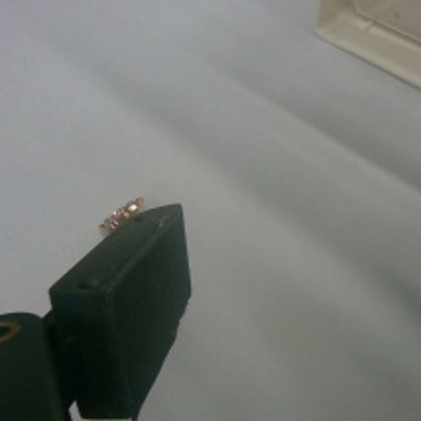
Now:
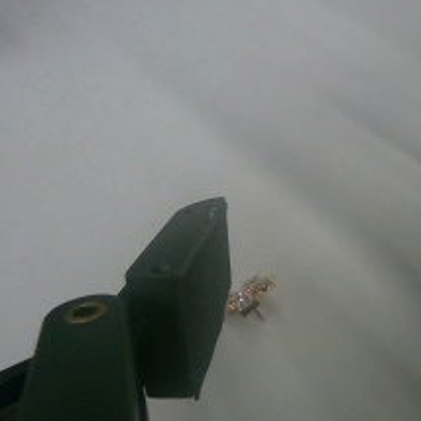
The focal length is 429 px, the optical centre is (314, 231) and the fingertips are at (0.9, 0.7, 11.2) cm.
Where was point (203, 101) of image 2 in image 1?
[96, 63]
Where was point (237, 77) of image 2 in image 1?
[127, 42]
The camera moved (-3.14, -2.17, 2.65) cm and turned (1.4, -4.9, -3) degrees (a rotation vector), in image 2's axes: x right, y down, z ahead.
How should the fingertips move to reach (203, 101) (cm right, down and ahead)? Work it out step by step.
Same point in image 1: (96, 63)
Lens distortion: small
Without the rotation = (96, 63) rotated by (-1.4, 4.9, 3) degrees = (150, 71)
Parallax in x = 150 - 203 = -53 px
Pixels from centre = 150 - 314 = -164 px
Depth = (focal length * move right - pixels from centre * move ahead) / parallax = (429 * (-3.14) - (-164) * 2.65) / (-53) = (-1347.06 - (-434.6)) / (-53) = -912.46 / (-53) = 17.2 cm
Right of the camera = (x - centre x) * depth / focal length = (203 - 314) * 17.2 / 429 = -4.5 cm
Down from the camera = (y - centre y) * depth / focal length = (101 - 231) * 17.2 / 429 = -5.2 cm
Offset = (right, down, depth) - fingertips = (-4.5, -5.2, 17.2) - (0.9, 0.7, 11.2) = (-5.4, -5.9, 6.0) cm
Between the fingers? no
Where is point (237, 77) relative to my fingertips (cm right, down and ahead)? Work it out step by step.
Same point in image 1: (127, 42)
Lens distortion: small
Without the rotation = (127, 42) rotated by (-1.4, 4.9, 3) degrees = (180, 52)
Parallax in x = 180 - 237 = -57 px
Pixels from centre = 180 - 314 = -134 px
Depth = (focal length * move right - pixels from centre * move ahead) / parallax = (429 * (-3.14) - (-134) * 2.65) / (-57) = (-1347.06 - (-355.1)) / (-57) = -991.96 / (-57) = 17.4 cm
Right of the camera = (x - centre x) * depth / focal length = (237 - 314) * 17.4 / 429 = -3.1 cm
Down from the camera = (y - centre y) * depth / focal length = (77 - 231) * 17.4 / 429 = -6.2 cm
Offset = (right, down, depth) - fingertips = (-3.1, -6.2, 17.4) - (0.9, 0.7, 11.2) = (-4.0, -6.9, 6.2) cm
Between the fingers? no
